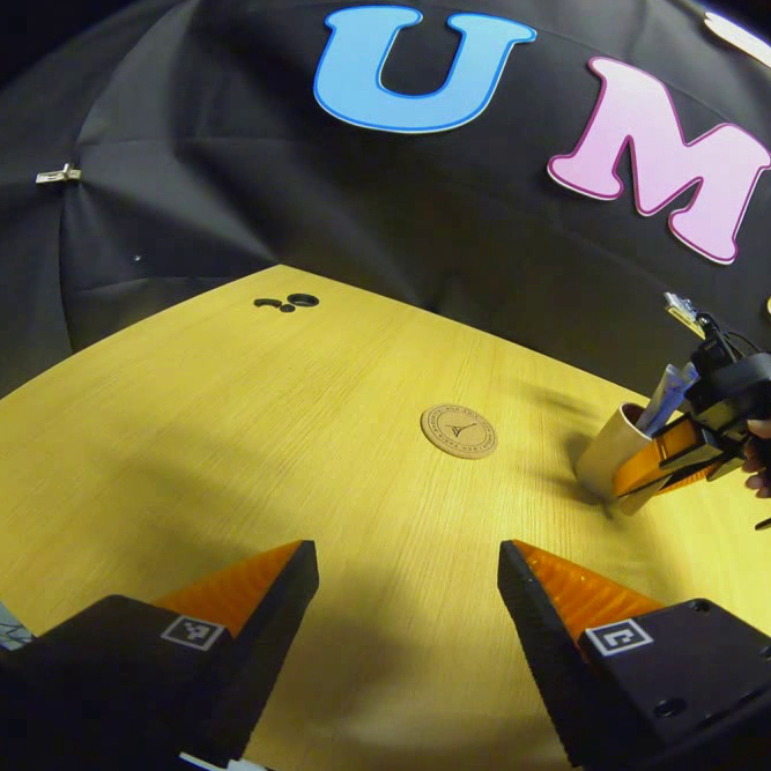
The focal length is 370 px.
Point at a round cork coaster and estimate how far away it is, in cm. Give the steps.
Pixel: (458, 430)
Endpoints: (420, 418), (496, 443)
Size in the image = sqrt((496 - 420)^2 + (443 - 418)^2) = 80 px
Actual size: about 9.3 cm
Depth = focal length * actual size / size in the image = 370 * 9.3 / 80 = 43.0 cm
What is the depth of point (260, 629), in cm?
7.7
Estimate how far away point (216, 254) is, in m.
0.581
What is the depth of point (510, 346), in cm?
65.7
